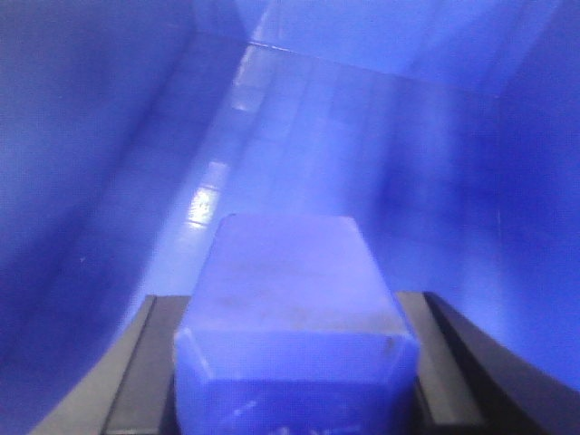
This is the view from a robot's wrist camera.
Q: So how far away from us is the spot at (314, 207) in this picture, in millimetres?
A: 358 millimetres
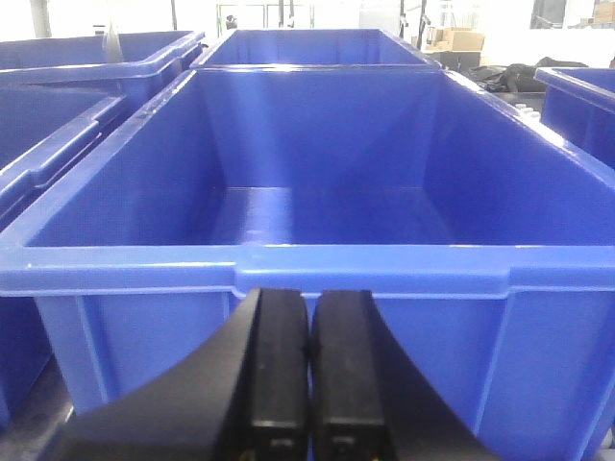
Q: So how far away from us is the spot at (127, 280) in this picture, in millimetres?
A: 215 millimetres
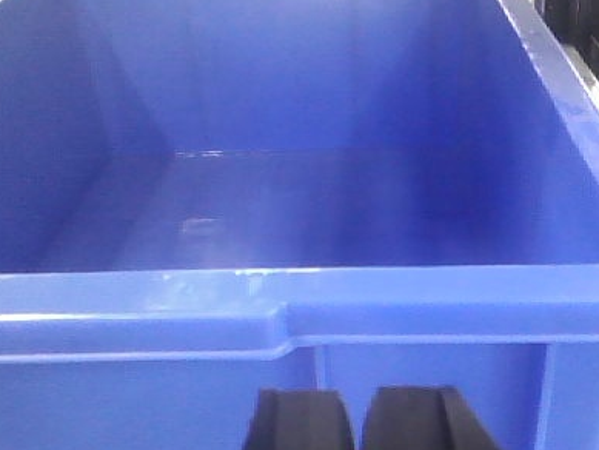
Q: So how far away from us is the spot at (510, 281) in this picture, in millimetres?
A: 203 millimetres
